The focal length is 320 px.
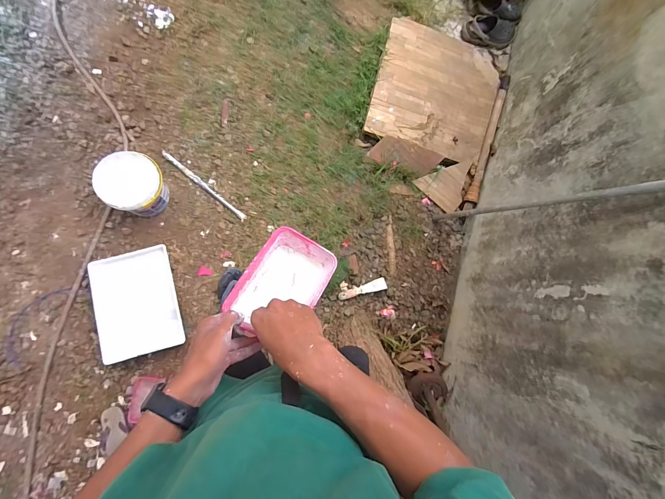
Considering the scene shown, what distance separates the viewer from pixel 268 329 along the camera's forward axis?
404mm

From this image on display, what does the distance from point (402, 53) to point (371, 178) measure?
564 mm

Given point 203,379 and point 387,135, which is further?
point 387,135

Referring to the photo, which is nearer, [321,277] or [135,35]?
[321,277]

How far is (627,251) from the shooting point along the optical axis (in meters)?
0.711

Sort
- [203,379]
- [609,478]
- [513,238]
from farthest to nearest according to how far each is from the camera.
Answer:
1. [513,238]
2. [609,478]
3. [203,379]

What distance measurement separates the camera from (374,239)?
1.368 metres

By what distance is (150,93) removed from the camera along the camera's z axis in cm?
131.9

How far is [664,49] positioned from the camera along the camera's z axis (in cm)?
77.2

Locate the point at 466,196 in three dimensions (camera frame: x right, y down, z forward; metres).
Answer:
(0.591, -0.234, 1.403)

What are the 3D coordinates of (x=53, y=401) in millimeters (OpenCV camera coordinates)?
(-1003, 549, 1147)

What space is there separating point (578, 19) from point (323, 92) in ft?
3.071

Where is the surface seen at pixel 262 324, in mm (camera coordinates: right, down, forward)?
(-90, 97, 410)

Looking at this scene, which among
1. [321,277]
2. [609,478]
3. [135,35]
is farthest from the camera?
[135,35]

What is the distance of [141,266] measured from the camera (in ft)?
3.879

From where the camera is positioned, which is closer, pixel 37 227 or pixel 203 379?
pixel 203 379

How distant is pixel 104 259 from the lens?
119.3 cm

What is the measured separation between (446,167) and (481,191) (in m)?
0.182

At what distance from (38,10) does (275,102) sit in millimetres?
1002

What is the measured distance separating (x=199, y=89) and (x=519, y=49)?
144.1 cm

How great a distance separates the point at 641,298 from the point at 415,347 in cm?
75.2

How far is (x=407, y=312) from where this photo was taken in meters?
1.344

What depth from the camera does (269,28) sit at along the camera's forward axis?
137.4 cm
